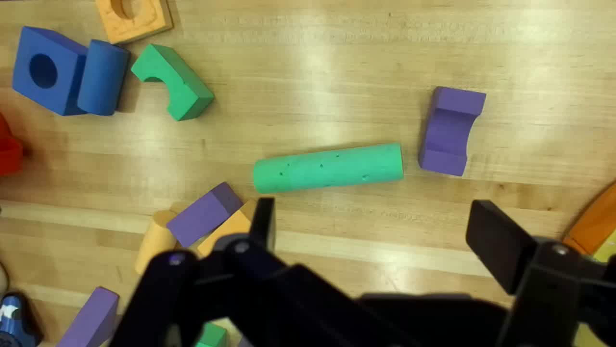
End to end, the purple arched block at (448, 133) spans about 7.5 cm.
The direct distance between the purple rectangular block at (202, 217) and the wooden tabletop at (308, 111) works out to 16.7 cm.
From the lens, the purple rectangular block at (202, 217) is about 39.7 cm away.
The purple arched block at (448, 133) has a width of 4.1 cm.
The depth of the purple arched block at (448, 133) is 33.0 cm.
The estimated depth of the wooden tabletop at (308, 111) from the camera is 37.8 cm.
